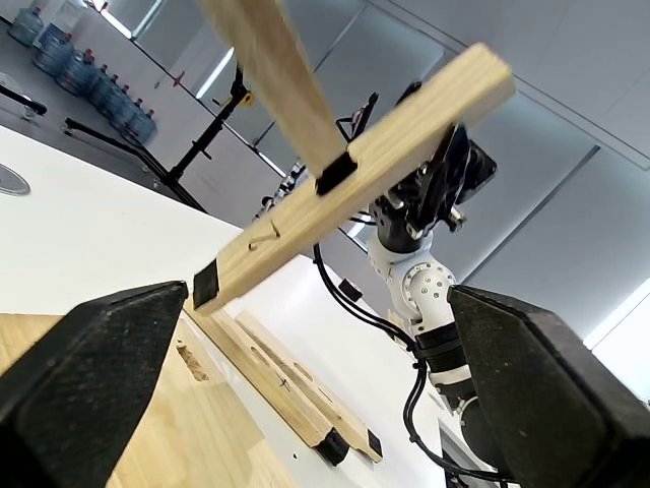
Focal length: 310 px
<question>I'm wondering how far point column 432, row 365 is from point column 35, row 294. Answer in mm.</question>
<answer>Roughly 355 millimeters in a straight line.</answer>
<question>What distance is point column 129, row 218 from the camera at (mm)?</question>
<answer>About 429 millimeters from the camera.</answer>
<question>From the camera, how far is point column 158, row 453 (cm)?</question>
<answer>16.5 centimeters or so.</answer>
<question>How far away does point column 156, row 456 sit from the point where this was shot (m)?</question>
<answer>Point column 156, row 456 sits about 0.164 meters away.</answer>
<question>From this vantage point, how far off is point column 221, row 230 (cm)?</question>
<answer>70.1 centimeters, roughly.</answer>
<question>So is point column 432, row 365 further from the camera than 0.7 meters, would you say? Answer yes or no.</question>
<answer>No.</answer>
